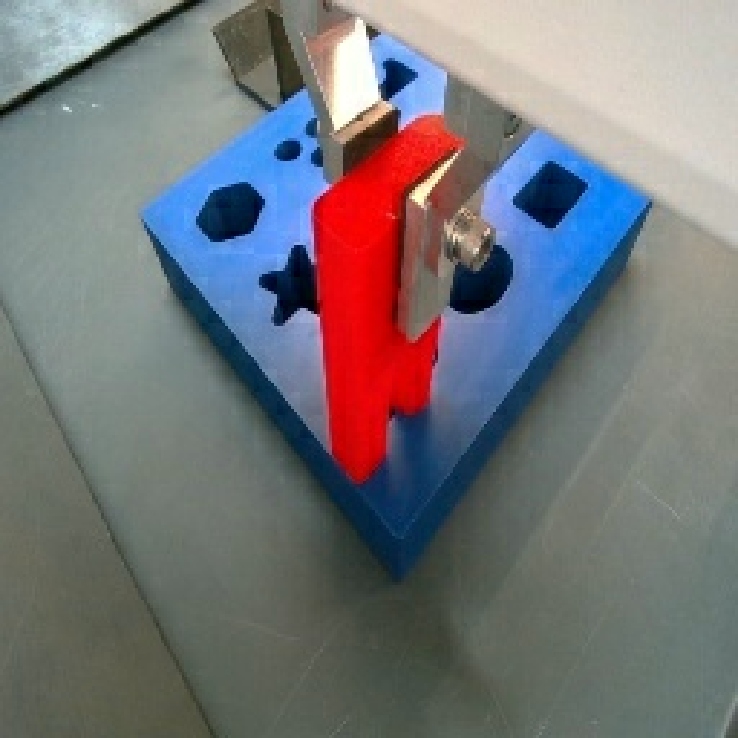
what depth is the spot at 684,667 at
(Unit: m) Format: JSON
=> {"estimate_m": 0.201}
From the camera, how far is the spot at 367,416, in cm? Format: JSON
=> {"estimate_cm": 16.4}
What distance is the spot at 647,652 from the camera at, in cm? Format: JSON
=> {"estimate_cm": 20.4}
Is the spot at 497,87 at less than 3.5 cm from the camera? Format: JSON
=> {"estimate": false}
